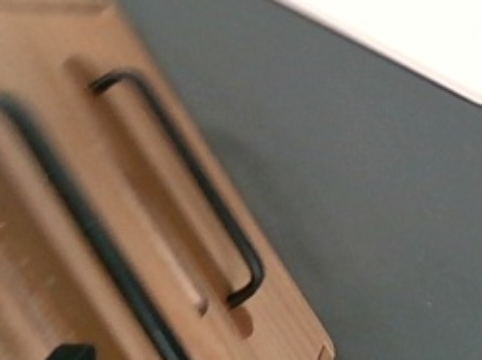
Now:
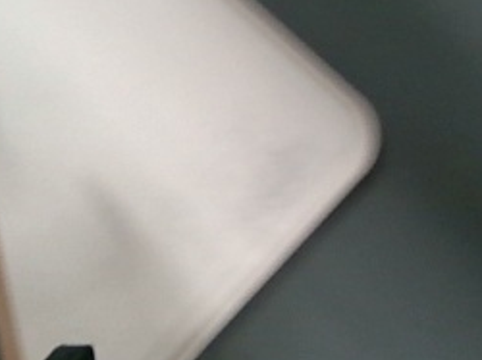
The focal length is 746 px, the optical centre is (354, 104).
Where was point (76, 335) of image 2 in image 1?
[463, 37]
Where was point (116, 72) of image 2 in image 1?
out of view
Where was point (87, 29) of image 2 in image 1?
out of view
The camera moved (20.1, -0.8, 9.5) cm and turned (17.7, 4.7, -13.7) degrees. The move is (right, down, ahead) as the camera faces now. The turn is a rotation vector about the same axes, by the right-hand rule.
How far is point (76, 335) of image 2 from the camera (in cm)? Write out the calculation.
In image 1: (463, 37)
Lens distortion: small
Without the rotation = (463, 37) rotated by (-17.7, -4.7, 13.7) degrees = (388, 289)
Shift in x = 388 − 76 = 312 px
Pixels from centre = 388 − 354 = 34 px
Depth = (focal length × move right − pixels from centre × move ahead) / shift = (746 × 20.1 − 34 × 9.5) / 312 = (14994.6 − 323) / 312 = 14671.6 / 312 = 47.0 cm
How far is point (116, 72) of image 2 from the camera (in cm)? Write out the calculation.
In image 1: out of view, so can't triangulate
Estimated depth ≈ 49.9 cm
